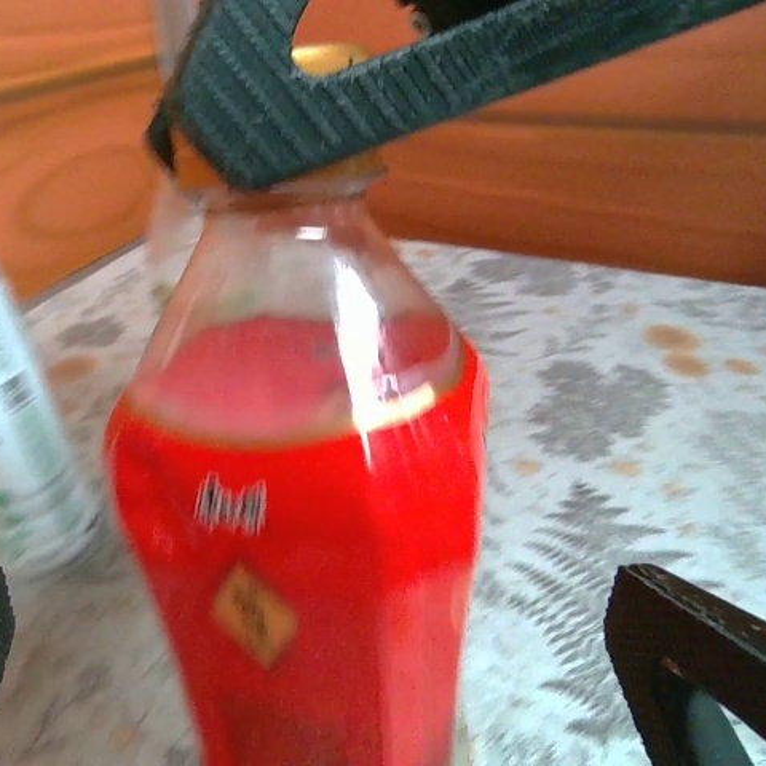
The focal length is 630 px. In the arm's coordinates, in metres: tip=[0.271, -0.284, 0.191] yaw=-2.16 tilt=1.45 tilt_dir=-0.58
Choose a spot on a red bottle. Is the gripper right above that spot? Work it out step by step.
Red bottle: at (297, 426)
Spot straight below the gripper: (307, 596)
Offset right in the image ≈ 0.000 m
Offset up in the image ≈ 0.001 m
Image right, in the arm's axes = (cos(yaw), sin(yaw)) = (cos(-2.16), sin(-2.16)) = (-0.556, -0.831)
Image up, in the arm's axes = (-sin(yaw), cos(yaw)) = (0.831, -0.556)
Move = offset right * image right + offset up * image up = 0.000 * (-0.556, -0.831) + 0.001 * (0.831, -0.556) = (0.001, -0.001) m
Target = tip + move = (0.271, -0.284) + (0.001, -0.001) = (0.272, -0.285) m
Distance to move = sqrt(0.001^2 + (-0.001)^2) = 0.001 m
Lined up (within 0.02 m)? 0.001 < 0.02, so yes
